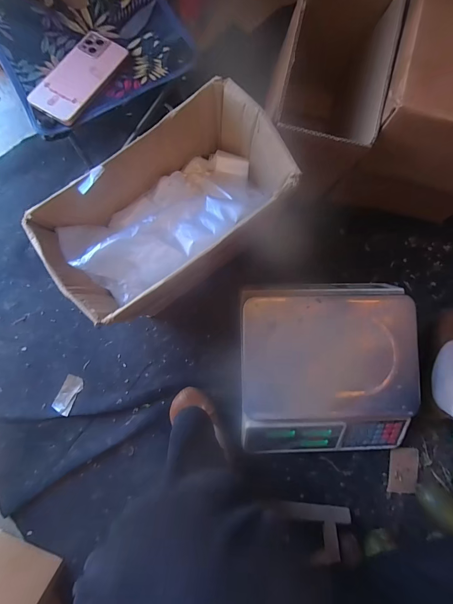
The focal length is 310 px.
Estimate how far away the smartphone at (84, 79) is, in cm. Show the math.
Edge pixels: (112, 40), (44, 114)
Actual size across the line of sight ≈ 15.4 cm
Size in pixels = √((112 − 44)² + (114 − 40)²) = 100 px
Depth = focal length × actual size / size in pixels = 310 × 15.4 / 100 = 47.7 cm
